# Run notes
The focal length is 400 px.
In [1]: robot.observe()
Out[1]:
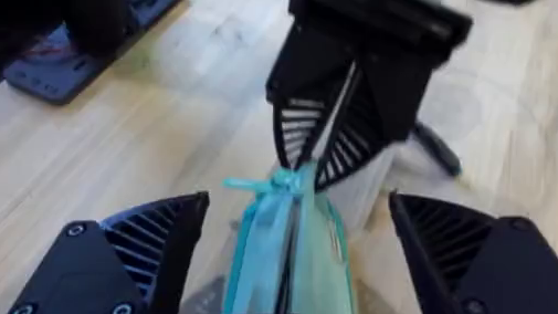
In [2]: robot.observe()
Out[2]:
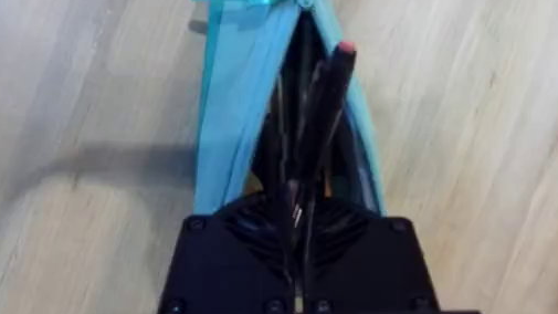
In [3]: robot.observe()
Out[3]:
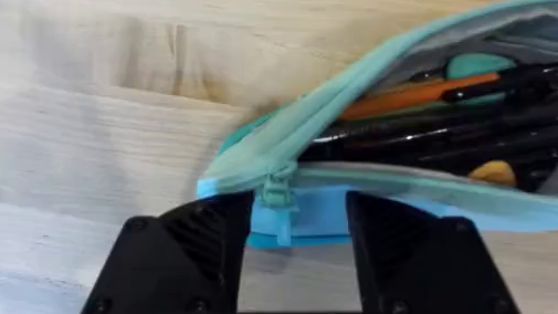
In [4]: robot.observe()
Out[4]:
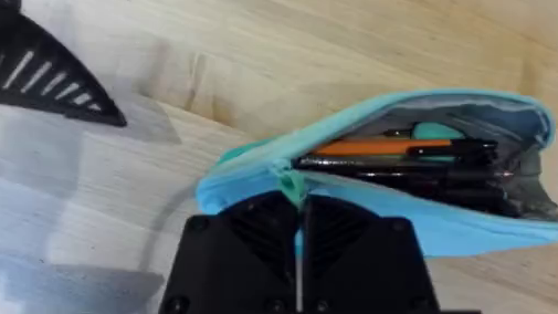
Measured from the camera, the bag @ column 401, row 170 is 276 mm away.
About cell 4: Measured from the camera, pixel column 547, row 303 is 308 mm away.
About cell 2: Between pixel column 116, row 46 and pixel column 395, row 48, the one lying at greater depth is pixel column 395, row 48.
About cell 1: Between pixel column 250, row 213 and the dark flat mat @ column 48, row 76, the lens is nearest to pixel column 250, row 213.
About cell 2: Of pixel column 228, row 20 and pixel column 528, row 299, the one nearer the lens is pixel column 228, row 20.
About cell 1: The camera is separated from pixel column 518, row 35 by 458 mm.
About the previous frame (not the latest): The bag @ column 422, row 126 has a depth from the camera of 222 mm.
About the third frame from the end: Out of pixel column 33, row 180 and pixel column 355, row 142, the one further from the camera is pixel column 33, row 180.
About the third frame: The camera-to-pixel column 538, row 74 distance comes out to 216 mm.
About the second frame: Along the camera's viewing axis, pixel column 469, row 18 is 323 mm out.
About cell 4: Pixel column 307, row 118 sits 315 mm from the camera.
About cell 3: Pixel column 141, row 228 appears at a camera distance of 152 mm.
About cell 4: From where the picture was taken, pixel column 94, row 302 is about 293 mm away.
